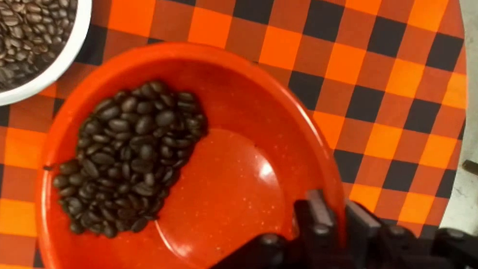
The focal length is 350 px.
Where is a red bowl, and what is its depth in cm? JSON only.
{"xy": [262, 160], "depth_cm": 21.2}
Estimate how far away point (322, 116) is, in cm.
42.6
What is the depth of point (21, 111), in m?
0.368
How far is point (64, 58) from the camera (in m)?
0.298
